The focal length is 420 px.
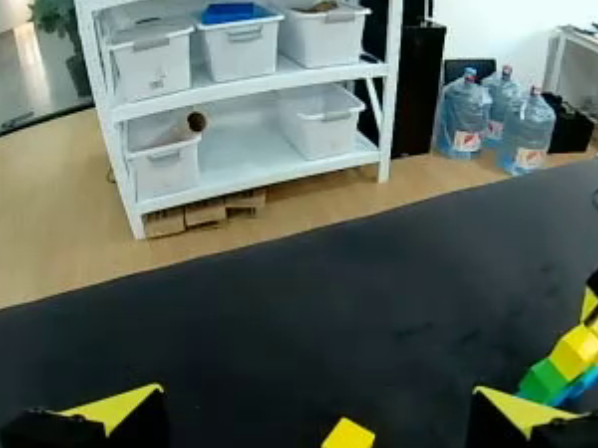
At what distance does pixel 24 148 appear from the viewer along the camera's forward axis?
8.060 ft

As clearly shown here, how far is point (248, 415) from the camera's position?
1.090ft

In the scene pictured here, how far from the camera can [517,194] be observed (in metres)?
0.58

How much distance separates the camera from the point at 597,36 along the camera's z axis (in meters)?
2.00

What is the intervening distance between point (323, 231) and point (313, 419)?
24.8 cm

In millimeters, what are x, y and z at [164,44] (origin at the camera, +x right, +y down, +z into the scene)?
(-456, -605, 1273)

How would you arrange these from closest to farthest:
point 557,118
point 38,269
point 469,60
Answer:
point 38,269, point 557,118, point 469,60

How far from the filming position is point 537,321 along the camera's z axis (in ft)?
1.30

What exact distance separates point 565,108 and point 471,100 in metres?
0.74

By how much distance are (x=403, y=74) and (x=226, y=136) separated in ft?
2.90

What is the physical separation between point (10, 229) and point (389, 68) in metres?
1.95

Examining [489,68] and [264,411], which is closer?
[264,411]

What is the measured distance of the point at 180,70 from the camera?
1358mm

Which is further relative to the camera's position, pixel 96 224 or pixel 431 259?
pixel 96 224

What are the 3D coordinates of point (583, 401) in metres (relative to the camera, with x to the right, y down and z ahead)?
(0.274, 0.170, 0.311)

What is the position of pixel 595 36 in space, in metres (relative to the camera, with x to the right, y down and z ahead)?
(1.866, -1.225, 1.990)

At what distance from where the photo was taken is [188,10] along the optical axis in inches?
63.04

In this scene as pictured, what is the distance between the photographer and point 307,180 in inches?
77.68

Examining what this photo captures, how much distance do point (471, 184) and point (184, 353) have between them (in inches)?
72.79

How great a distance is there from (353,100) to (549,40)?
157.2 cm

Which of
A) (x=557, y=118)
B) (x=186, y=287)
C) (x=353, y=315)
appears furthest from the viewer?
(x=557, y=118)

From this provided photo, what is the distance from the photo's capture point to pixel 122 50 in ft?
4.02

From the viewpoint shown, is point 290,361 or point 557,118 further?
point 557,118
